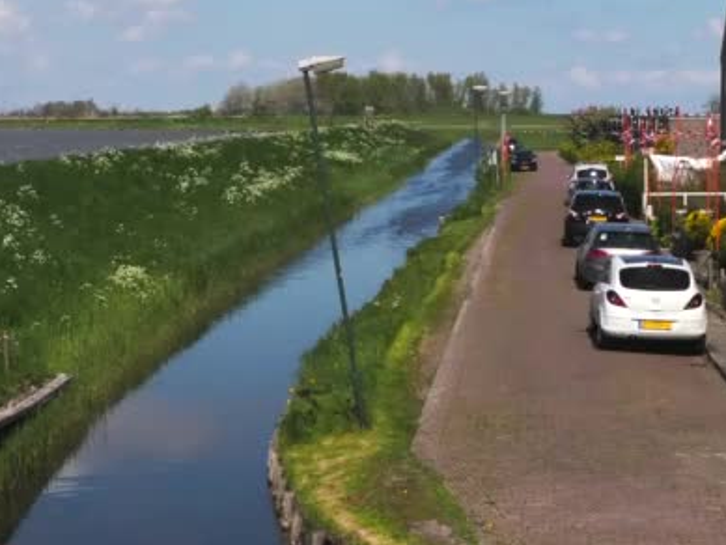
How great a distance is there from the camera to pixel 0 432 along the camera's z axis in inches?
790

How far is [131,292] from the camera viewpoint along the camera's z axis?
31.7 m

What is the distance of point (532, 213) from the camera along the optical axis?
54256 millimetres

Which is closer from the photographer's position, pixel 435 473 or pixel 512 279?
pixel 435 473

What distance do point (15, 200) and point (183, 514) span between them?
2287 centimetres

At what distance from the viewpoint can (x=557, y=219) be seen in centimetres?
5165

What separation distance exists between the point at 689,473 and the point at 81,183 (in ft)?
112

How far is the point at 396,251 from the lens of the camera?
161ft

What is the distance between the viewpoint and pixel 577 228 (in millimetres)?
40678

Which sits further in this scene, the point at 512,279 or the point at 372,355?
the point at 512,279

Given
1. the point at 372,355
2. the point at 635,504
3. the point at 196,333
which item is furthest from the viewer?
the point at 196,333

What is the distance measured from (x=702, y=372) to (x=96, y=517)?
32.3 ft

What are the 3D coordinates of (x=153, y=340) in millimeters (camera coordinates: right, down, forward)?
(-4183, 1364, 28821)

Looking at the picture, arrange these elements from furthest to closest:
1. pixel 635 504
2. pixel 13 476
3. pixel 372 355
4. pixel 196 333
pixel 196 333, pixel 372 355, pixel 13 476, pixel 635 504

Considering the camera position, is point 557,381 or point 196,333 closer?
point 557,381

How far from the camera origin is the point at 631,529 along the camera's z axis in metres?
13.7

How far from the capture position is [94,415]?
75.2ft

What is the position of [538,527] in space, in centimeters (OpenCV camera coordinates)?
(166, 242, 1378)

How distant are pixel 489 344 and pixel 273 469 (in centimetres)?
771

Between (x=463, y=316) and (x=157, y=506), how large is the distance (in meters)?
10.9

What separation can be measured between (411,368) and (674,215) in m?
22.0

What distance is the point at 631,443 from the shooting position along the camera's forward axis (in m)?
17.3

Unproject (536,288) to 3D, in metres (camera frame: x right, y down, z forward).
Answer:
(3.87, 0.35, 32.39)
